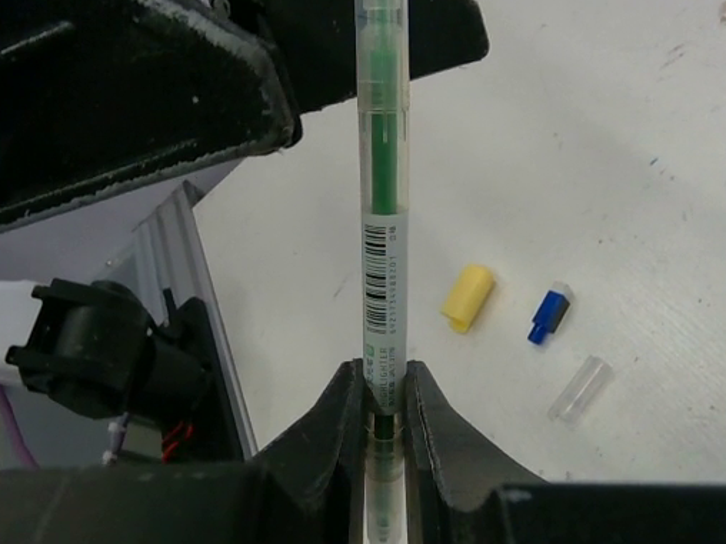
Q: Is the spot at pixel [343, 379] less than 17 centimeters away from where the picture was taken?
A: yes
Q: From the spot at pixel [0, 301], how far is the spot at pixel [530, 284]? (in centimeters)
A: 35.2 centimeters
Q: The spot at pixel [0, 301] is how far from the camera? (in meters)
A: 0.383 meters
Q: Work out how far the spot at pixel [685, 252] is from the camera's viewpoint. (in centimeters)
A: 31.5 centimeters
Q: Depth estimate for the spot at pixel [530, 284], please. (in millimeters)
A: 364 millimeters
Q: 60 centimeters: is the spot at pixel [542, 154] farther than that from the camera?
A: no
